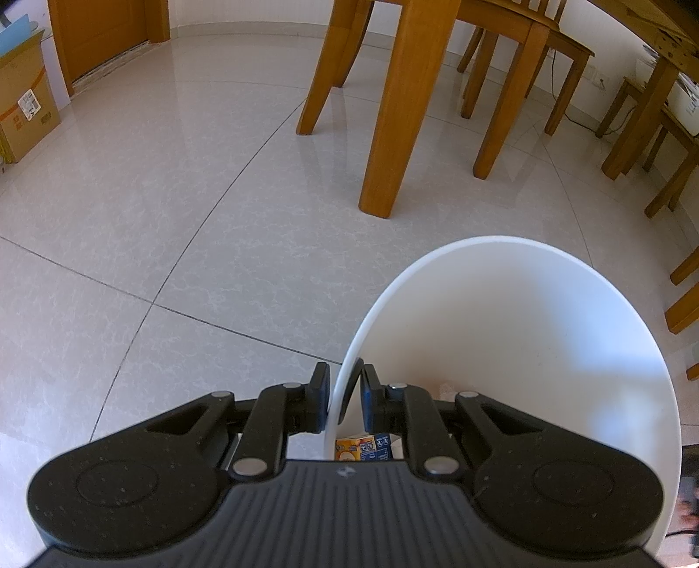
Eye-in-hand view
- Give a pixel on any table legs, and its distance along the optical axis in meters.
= column 406, row 105, 0.38 metres
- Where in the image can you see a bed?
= Not found.
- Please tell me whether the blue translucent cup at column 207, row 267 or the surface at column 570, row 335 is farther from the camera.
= Not found.
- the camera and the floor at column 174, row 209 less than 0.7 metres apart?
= Yes.
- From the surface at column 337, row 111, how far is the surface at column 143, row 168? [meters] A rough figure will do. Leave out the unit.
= 0.49
